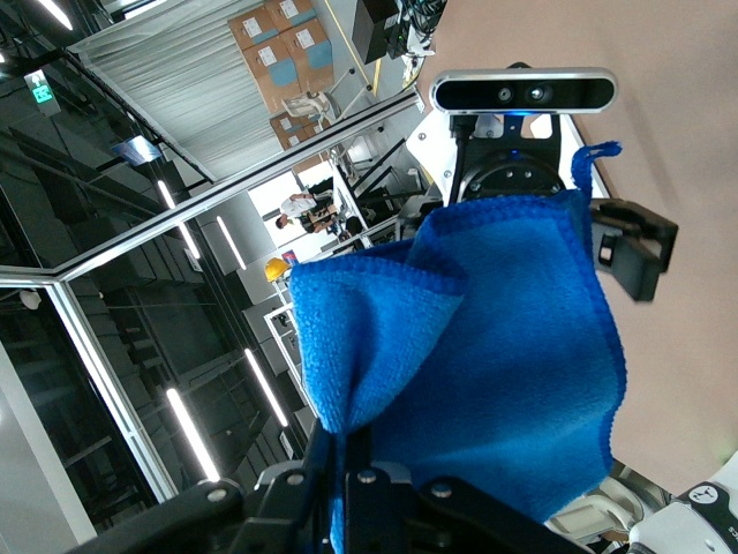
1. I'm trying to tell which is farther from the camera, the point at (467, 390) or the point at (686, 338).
point at (686, 338)
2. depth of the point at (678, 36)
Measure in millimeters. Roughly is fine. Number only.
492
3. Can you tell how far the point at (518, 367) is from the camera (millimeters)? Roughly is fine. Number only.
157
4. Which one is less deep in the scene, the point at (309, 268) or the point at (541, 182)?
point at (309, 268)
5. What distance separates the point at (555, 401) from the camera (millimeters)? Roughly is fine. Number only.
155
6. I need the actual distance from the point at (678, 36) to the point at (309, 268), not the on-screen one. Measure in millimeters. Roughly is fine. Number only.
571
